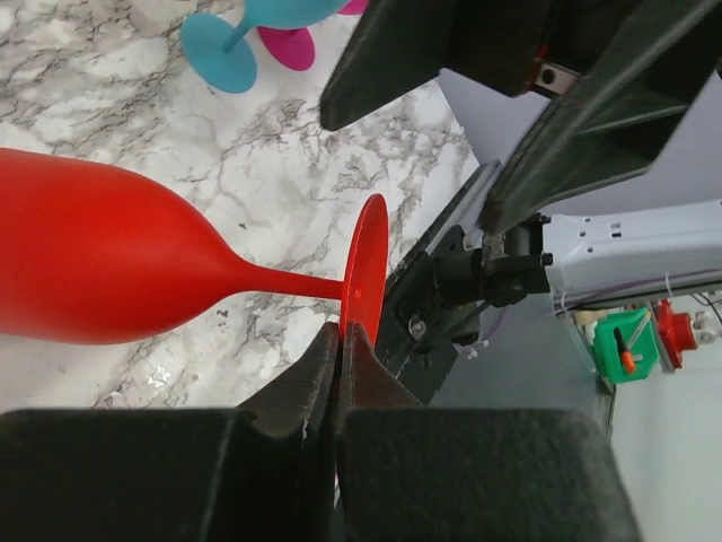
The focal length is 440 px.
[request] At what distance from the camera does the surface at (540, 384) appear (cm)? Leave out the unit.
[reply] 71.5
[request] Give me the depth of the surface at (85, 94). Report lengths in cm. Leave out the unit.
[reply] 31.1
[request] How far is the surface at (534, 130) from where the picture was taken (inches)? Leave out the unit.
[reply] 4.8
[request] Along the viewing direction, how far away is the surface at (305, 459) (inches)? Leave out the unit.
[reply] 2.1
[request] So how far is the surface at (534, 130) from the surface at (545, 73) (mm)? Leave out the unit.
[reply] 74
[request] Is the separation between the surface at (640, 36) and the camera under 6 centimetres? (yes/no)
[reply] no
